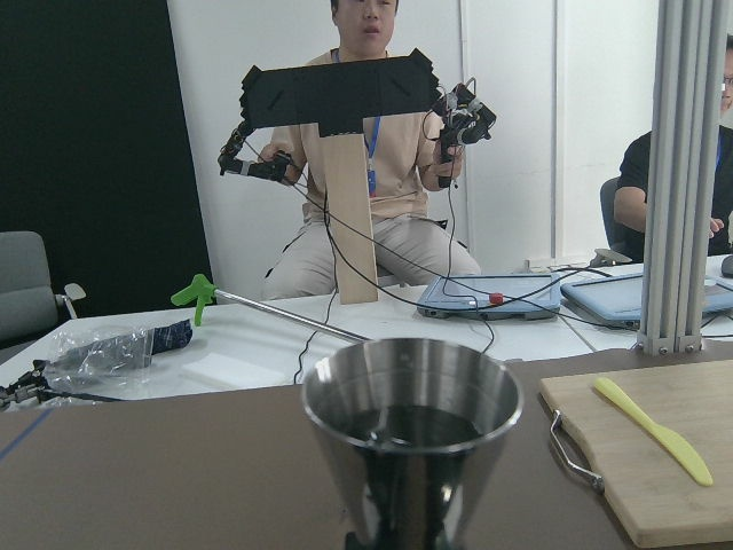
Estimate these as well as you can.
1. camera distance: the surface at (367,85) less than the surface at (147,174)? Reply YES or NO.
YES
2. camera distance: the surface at (218,245) less than the surface at (123,444)? Reply YES or NO.
NO
3. I want to know how far the surface at (501,199) is from the surface at (367,85). A rough figure will do.
1.6 metres
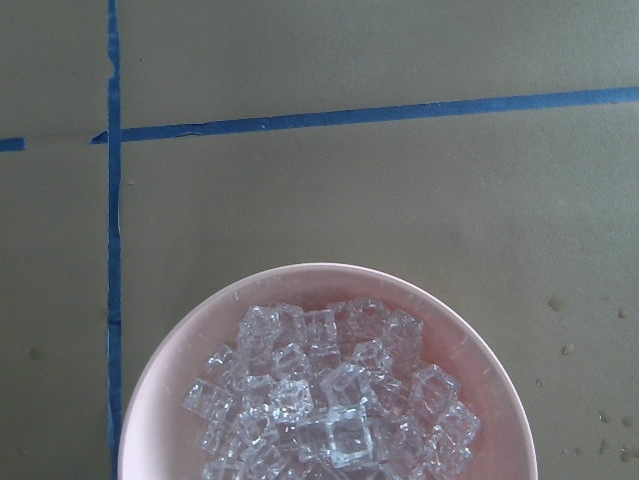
4. camera distance: the surface at (26,15) less than the surface at (267,405)? Reply YES or NO.
NO
5. I want to know how far the surface at (26,15) is from the surface at (267,405). A rough figure will do.
0.4 metres
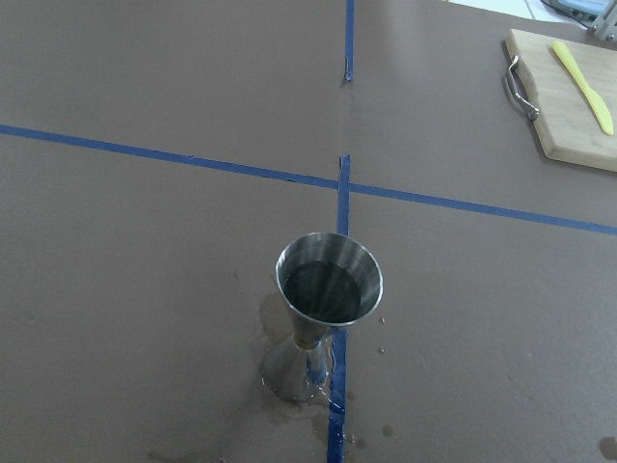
6. I want to know how far the surface at (71,387) is from the surface at (50,61). A rough figure will do.
0.3 metres
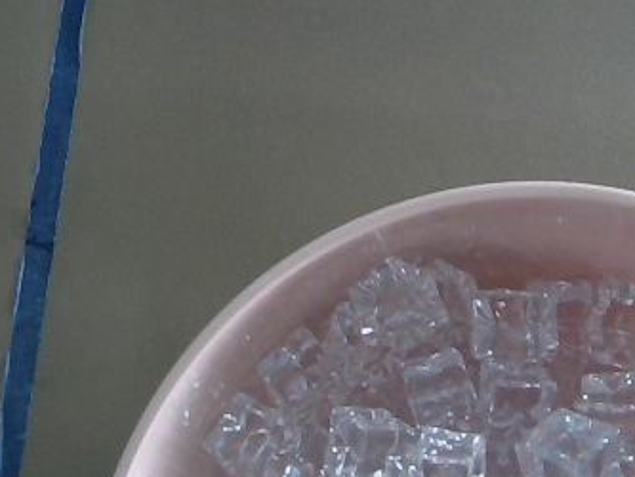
7. I want to know how far the surface at (260,456) is from the surface at (20,464). A rough figure will do.
0.1 metres
